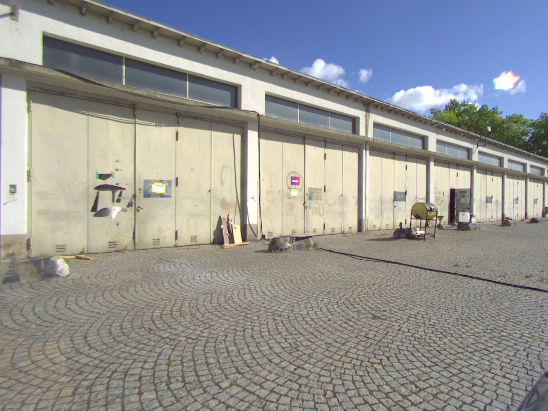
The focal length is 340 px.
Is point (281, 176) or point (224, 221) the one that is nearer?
point (224, 221)

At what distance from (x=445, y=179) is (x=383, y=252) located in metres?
13.0

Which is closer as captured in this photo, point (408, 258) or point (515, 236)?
point (408, 258)

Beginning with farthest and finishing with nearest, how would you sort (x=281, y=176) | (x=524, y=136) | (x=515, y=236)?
(x=524, y=136)
(x=515, y=236)
(x=281, y=176)

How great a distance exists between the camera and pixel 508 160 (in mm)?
25819

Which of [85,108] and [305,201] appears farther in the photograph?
[305,201]

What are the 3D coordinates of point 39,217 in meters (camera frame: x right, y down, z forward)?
(-5.14, 0.25, 7.65)

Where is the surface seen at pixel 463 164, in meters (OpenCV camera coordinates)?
(11.99, -2.48, 21.07)

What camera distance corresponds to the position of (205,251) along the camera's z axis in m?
9.10

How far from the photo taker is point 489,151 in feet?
77.8

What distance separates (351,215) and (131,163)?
8925mm

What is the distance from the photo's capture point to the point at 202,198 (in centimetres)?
1003

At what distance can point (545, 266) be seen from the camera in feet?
25.0

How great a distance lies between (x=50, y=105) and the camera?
303 inches

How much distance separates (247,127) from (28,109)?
18.3 ft

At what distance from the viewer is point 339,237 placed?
12575mm

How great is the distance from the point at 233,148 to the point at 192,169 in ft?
5.00

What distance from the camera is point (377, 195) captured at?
15.4 meters

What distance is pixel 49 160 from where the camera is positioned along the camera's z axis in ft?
25.3

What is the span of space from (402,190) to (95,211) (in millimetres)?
13563

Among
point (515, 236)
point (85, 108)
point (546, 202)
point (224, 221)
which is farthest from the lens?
point (546, 202)

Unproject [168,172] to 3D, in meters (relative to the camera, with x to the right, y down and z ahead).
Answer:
(-2.87, -0.87, 9.39)

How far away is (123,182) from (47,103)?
2.27m
